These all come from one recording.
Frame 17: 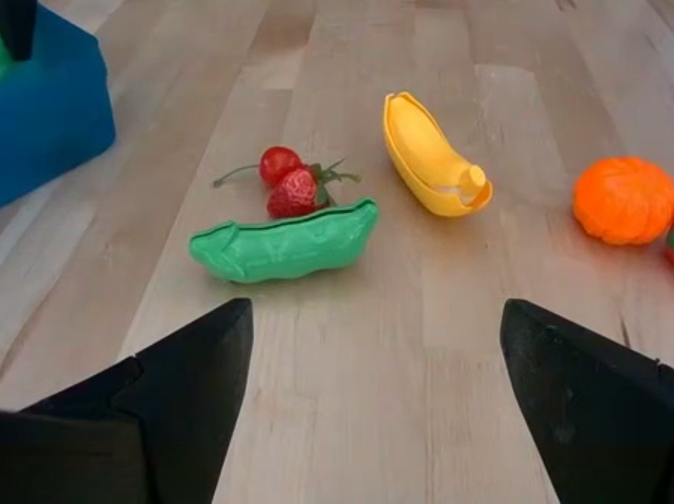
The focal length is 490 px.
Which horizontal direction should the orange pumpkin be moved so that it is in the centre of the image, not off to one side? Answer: left
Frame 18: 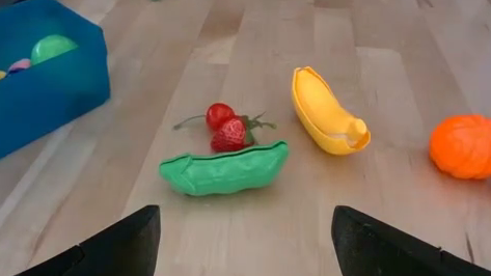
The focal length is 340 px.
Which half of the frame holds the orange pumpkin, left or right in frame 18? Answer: right
